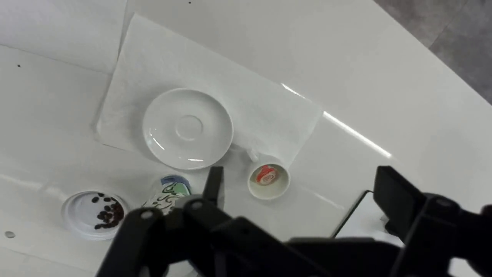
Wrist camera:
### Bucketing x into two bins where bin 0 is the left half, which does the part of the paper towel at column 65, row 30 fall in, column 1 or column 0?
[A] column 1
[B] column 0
B

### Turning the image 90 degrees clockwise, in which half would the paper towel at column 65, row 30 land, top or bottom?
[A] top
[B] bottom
A

